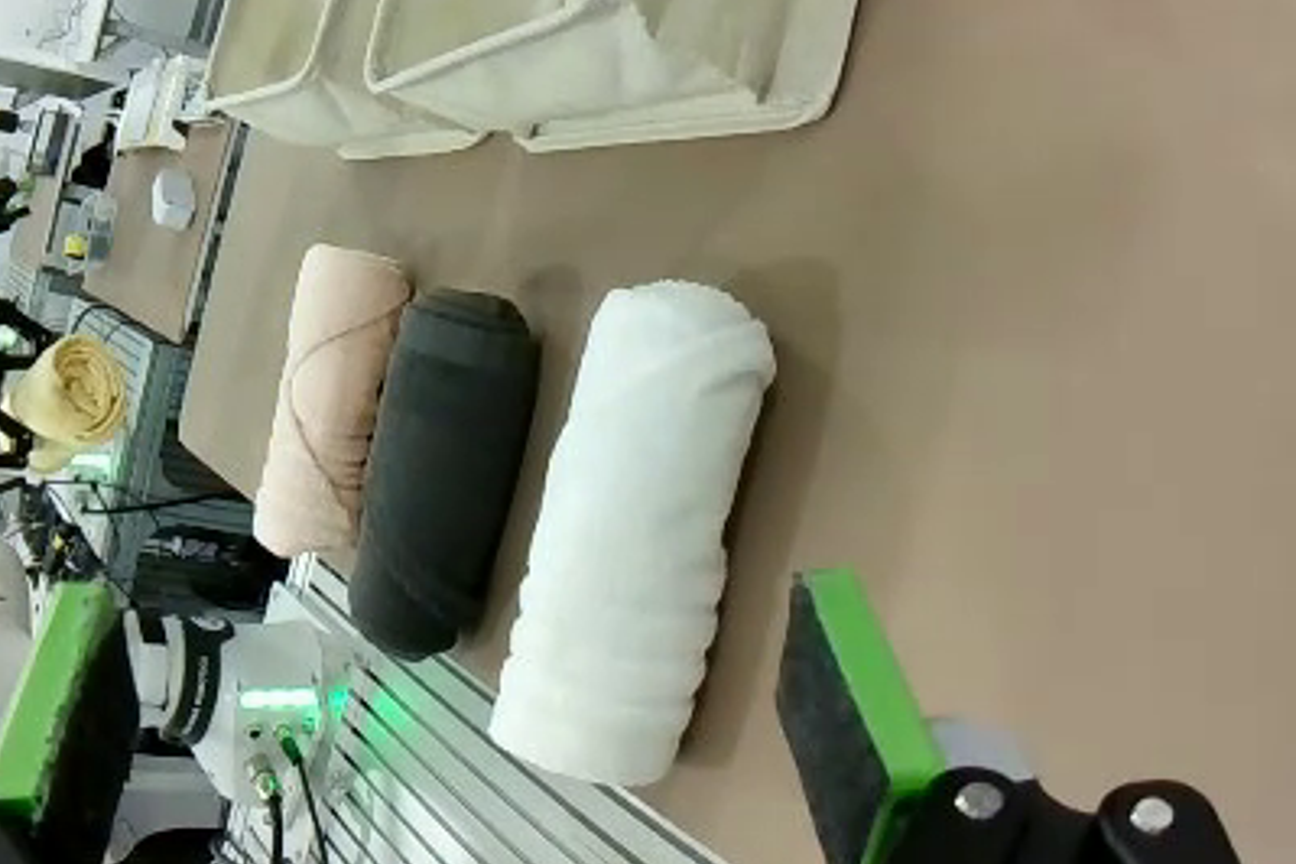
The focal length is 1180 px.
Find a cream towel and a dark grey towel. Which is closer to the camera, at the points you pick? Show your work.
Cream towel: pixel (342, 310), depth ≈ 80.1 cm
Dark grey towel: pixel (459, 388), depth ≈ 63.2 cm
Compare the depths: 63.2 < 80.1
Closer to the camera: dark grey towel
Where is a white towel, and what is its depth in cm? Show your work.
Location: (625, 560)
Edge pixels: (579, 778), (691, 287)
Span in the image = √((691 - 579)² + (778 - 287)²) = 504 px
Actual span ≈ 21.1 cm
Distance = focal length × actual span / span in the image = 1180 × 21.1 / 504 = 49.4 cm
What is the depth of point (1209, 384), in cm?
33.0
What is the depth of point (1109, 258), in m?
0.374
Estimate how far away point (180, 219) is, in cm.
215.0
